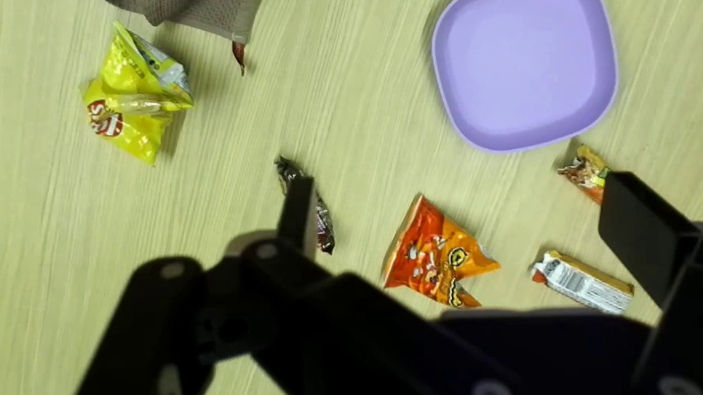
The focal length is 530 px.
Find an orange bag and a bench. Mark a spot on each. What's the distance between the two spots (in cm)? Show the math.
Orange bag: at (438, 254), depth ~ 59.5 cm
Bench: at (340, 61), depth ~ 59.7 cm
Gap in the image plane ~ 24.3 cm
Depth gap = 59.7 - 59.5 = 0.2 cm
Total distance = sqrt(gap in the image plane**2 + depth gap**2) = sqrt(24.3**2 + 0.2**2) = 24.3 cm
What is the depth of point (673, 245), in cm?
12.2
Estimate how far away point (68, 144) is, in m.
0.640
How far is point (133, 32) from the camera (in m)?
0.602
